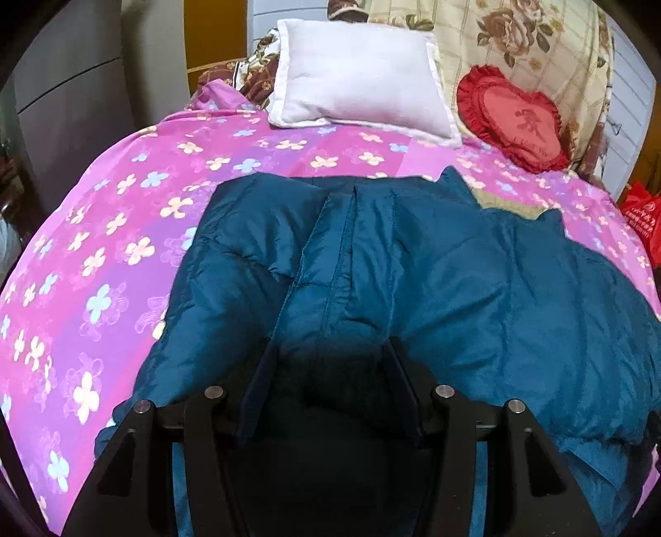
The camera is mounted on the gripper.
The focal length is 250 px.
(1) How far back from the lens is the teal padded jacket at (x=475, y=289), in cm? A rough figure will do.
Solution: 11 centimetres from the camera.
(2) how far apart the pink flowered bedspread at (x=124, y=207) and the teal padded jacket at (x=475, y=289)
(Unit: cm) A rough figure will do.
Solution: Approximately 40 centimetres.
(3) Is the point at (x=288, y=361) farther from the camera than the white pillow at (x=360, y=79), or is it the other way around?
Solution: That would be the white pillow at (x=360, y=79).
